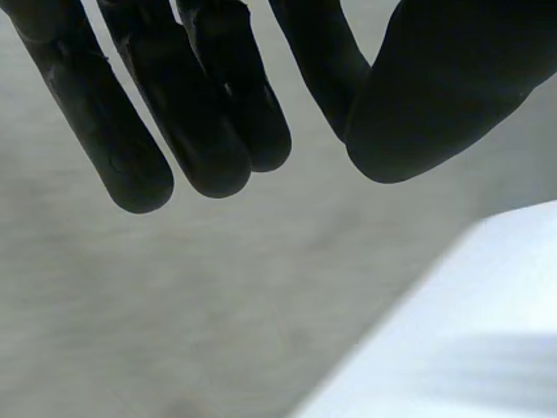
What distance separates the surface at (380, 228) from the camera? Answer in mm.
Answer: around 833 mm
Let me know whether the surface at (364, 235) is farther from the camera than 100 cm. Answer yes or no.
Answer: no
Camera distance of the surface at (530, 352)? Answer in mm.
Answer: around 507 mm
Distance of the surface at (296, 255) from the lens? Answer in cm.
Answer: around 74.9 cm
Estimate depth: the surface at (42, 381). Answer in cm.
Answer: around 56.4 cm
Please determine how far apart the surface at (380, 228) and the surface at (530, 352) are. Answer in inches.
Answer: around 14.0 in
